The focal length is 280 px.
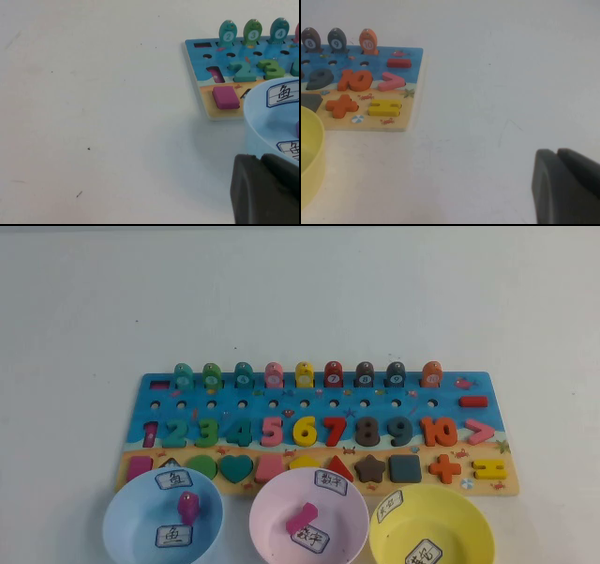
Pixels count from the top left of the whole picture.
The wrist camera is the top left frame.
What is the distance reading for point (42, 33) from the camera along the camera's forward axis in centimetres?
52.6

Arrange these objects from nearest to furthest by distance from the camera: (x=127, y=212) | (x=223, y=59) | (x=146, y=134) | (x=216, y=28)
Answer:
(x=127, y=212) < (x=146, y=134) < (x=223, y=59) < (x=216, y=28)

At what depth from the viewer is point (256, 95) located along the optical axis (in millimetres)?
308

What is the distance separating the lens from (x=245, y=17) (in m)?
0.58

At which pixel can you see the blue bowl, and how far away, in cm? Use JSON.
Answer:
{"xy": [261, 126], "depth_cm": 32.6}

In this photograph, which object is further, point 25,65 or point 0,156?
point 25,65

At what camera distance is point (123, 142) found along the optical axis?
32.6 cm

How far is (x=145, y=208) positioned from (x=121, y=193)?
2.8 centimetres

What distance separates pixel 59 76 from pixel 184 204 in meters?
0.27

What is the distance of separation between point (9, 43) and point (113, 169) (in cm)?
34.1

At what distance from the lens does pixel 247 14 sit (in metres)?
0.59

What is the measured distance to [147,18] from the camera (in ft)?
1.88

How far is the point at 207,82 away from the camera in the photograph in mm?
403

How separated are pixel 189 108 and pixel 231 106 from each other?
53mm

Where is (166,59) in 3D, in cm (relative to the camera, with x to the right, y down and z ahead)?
(2.5, -8.9, 46.2)

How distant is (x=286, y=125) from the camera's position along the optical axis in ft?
1.09

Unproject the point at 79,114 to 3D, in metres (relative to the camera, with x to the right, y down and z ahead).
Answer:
(-0.091, 0.000, 0.364)

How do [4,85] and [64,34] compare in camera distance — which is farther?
[64,34]
